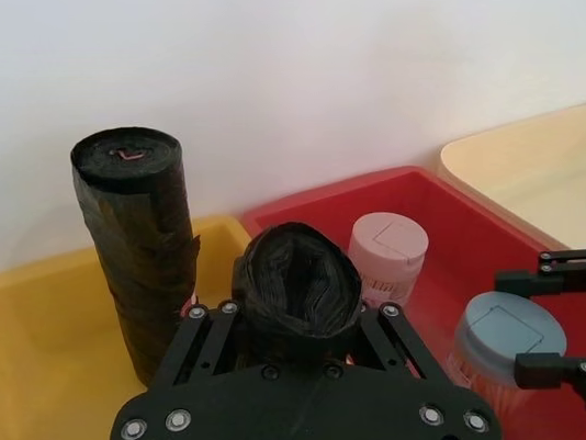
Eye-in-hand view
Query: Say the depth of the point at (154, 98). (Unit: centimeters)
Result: Roughly 26.0 cm.
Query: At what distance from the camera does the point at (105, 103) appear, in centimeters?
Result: Roughly 24.5 cm.
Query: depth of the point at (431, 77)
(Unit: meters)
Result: Roughly 0.360 m.
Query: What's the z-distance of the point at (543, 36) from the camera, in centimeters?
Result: Roughly 41.1 cm.
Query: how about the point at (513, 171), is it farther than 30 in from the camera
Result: No.
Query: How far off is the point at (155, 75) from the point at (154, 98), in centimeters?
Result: Roughly 1.4 cm.
